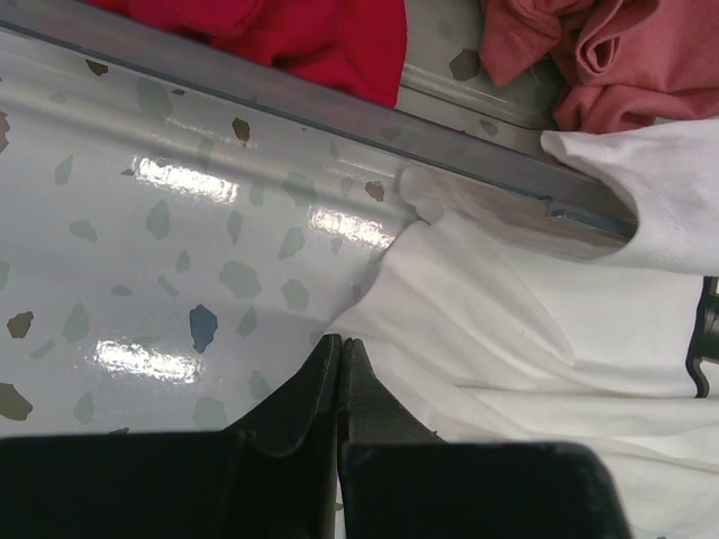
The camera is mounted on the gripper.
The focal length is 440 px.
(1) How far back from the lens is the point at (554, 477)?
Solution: 1.3 inches.
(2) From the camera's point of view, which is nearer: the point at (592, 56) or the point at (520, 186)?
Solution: The point at (520, 186).
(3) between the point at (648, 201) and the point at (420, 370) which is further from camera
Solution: The point at (420, 370).
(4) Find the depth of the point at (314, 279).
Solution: 8.3 inches.
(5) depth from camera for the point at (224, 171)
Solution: 7.8 inches.
